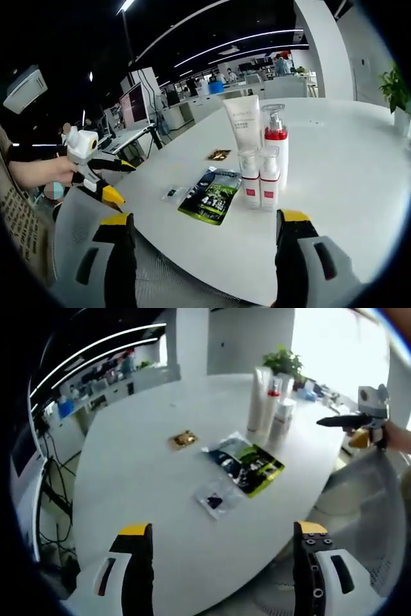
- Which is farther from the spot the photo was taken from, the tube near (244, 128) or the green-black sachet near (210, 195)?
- the green-black sachet
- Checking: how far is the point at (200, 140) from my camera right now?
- about 611 millimeters
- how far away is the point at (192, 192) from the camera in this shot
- about 318 millimeters
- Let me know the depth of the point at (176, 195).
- about 328 millimeters
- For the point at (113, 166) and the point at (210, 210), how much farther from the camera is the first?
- about 38 millimeters
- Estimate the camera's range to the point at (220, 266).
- about 147 millimeters
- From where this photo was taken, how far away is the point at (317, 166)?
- about 238 millimeters
